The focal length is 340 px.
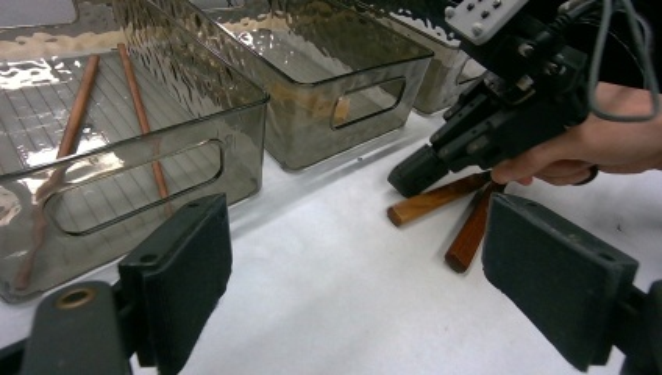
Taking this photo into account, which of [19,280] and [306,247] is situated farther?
[306,247]

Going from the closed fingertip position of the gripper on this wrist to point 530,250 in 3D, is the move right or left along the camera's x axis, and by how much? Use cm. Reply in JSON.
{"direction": "right", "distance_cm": 3.8}

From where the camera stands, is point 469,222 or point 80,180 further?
point 469,222

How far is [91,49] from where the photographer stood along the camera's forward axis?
338 mm

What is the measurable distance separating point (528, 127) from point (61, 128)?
328 mm

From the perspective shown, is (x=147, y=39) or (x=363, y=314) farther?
(x=147, y=39)

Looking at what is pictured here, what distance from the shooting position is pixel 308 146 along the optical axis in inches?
10.03

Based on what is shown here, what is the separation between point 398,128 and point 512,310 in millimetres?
194

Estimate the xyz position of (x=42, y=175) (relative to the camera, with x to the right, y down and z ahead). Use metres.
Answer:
(-0.114, -0.004, 0.133)

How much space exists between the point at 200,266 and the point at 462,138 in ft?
0.653

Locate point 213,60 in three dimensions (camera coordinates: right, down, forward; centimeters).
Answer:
(-7.9, -8.6, 22.9)

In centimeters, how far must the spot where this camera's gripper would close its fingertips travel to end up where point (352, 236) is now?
12.1

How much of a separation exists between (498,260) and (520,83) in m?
0.146

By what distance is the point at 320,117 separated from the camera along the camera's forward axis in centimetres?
24.3

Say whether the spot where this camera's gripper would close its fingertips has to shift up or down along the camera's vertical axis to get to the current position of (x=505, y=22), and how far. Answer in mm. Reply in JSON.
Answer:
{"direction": "up", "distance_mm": 94}

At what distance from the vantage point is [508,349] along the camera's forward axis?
0.189 metres

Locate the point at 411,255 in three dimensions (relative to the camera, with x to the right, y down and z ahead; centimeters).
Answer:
(5.5, 4.6, 22.7)

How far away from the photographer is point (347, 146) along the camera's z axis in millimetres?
292

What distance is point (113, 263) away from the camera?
185 mm

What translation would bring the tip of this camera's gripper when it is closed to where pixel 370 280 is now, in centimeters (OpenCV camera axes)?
(1.5, 5.1, 9.5)

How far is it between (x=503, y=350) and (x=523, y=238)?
0.141 meters

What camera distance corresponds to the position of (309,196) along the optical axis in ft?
0.824

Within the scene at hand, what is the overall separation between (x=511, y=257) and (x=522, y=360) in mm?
139

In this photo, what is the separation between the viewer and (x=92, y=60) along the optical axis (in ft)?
1.059

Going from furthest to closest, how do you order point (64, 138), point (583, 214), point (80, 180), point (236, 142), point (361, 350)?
point (583, 214), point (64, 138), point (236, 142), point (361, 350), point (80, 180)

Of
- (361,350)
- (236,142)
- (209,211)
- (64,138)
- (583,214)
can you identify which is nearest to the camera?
(209,211)

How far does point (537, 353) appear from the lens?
0.625 ft
